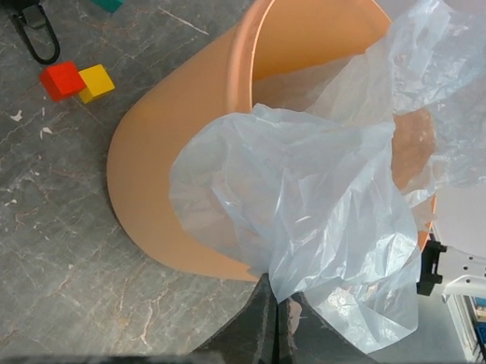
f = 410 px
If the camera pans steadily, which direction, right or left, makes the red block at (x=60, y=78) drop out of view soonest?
right
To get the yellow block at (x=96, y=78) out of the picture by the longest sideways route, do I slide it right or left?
right
